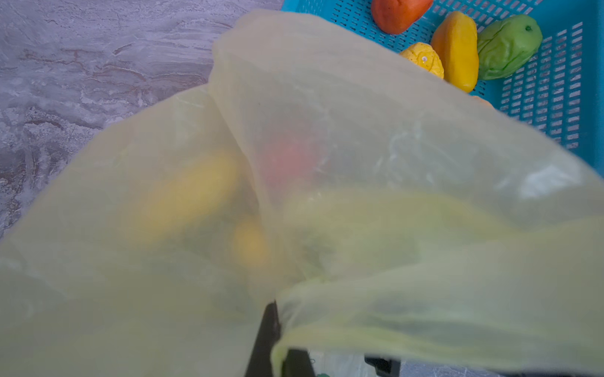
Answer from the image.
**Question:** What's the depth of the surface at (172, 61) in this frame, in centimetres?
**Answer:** Depth: 29.7 centimetres.

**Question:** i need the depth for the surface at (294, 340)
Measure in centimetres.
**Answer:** Maybe 7.6 centimetres.

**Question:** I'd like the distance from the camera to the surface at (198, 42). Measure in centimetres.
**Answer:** Around 30.8 centimetres.

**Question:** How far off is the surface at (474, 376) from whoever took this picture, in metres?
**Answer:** Around 0.322 metres.

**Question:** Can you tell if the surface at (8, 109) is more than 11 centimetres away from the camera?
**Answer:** yes

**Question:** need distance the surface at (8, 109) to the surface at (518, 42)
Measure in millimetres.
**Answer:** 613 millimetres or so.

